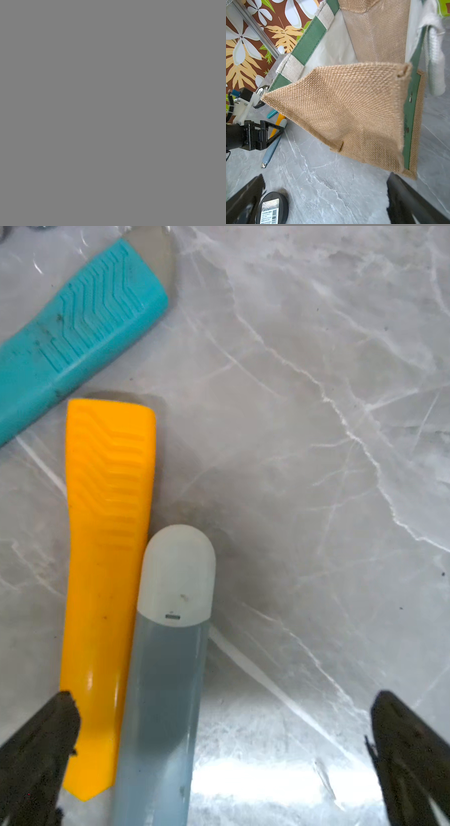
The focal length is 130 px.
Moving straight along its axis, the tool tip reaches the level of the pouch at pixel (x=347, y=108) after 11 centimeters.
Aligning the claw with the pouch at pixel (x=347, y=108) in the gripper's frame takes 4 centimeters to the right and 1 centimeter up.
